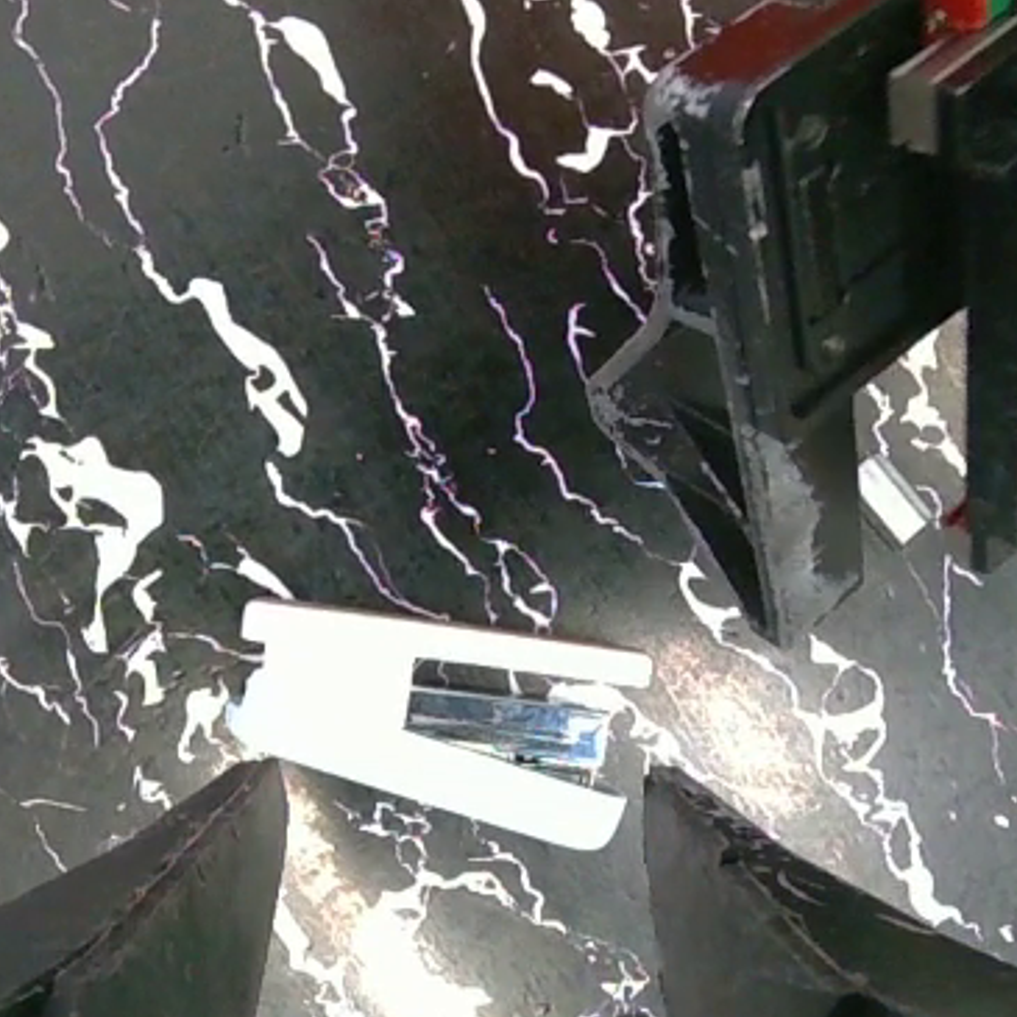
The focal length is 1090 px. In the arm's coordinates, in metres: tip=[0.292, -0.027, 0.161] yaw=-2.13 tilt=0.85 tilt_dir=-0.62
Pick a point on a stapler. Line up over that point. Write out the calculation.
Stapler: at (447, 720)
Spot straight below the gripper: (427, 717)
Gap right in the picture ≈ 0.006 m
Gap up in the picture ≈ -0.001 m
Picture right, in the arm's axes = (cos(yaw), sin(yaw)) = (cos(-2.13), sin(-2.13)) = (-0.531, -0.848)
Picture up, in the arm's axes = (-sin(yaw), cos(yaw)) = (0.848, -0.531)
Move = gap right × picture right + gap up × picture up = 0.006 × (-0.531, -0.848) + (-0.001) × (0.848, -0.531) = (-0.004, -0.005) m
Goal = tip + move = (0.292, -0.027) + (-0.004, -0.005) = (0.288, -0.032) m
Distance to move = √((-0.004)² + (-0.005)²) = 0.006 m
Lined up to begin with (within 0.02 m)? 0.006 < 0.02, so yes
